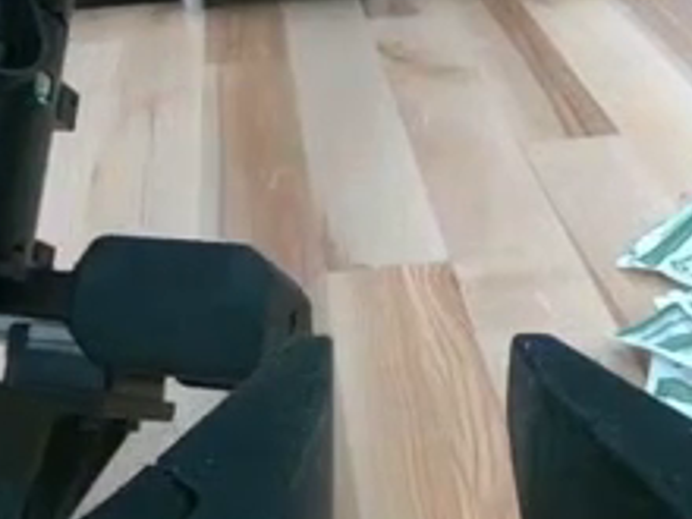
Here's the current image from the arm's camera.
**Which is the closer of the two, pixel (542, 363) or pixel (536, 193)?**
Pretty sure it's pixel (542, 363).

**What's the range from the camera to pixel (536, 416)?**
I'd say 9.5 cm.

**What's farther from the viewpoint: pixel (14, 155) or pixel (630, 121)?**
Looks like pixel (630, 121).

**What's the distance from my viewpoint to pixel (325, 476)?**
The depth is 9.0 cm.

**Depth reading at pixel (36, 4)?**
20.3 cm from the camera.

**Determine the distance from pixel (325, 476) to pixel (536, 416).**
Estimated: 2.0 cm.

